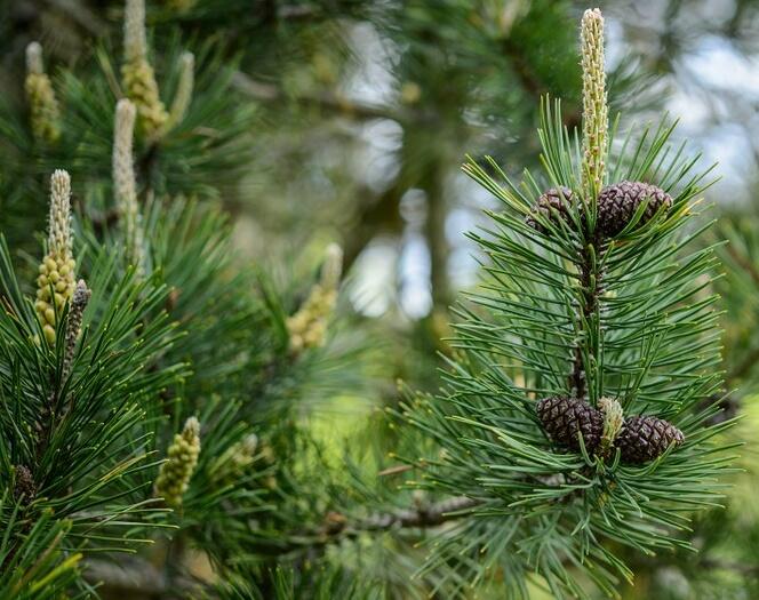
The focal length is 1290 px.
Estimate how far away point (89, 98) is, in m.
0.870
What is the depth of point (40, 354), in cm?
62.1
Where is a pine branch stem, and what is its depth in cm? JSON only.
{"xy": [586, 319], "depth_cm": 64.0}
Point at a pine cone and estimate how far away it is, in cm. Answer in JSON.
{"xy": [628, 205], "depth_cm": 60.1}
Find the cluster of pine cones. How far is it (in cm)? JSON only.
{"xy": [591, 429], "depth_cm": 61.9}
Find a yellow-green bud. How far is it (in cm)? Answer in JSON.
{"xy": [592, 104], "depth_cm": 59.4}
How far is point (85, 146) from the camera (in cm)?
88.4
